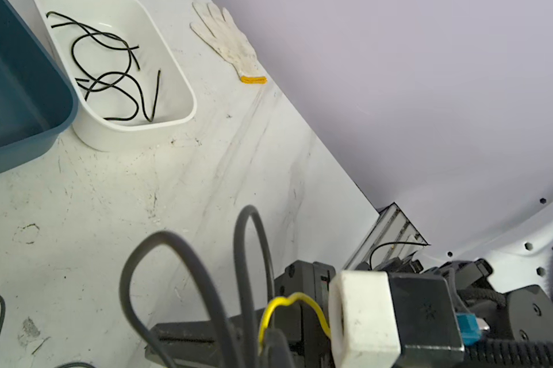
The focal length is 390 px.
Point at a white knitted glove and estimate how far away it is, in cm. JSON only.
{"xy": [219, 33], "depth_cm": 80.4}
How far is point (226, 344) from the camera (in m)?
0.09
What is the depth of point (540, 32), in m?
0.62
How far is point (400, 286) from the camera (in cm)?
15.9
